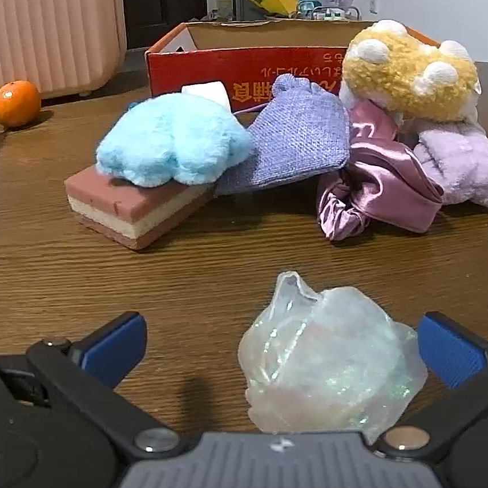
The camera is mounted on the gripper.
How far off is the light blue plush from whoever took this picture?
Looks like 23.7 cm.
Please check if the light blue plush's width goes beyond 20 cm. (yes/no)
no
The lilac fluffy cloth @ 458,157 and the pink layered sponge: which is further from the camera?
The lilac fluffy cloth lies farther out.
please estimate depth for the yellow plush toy
27.7 cm from the camera.
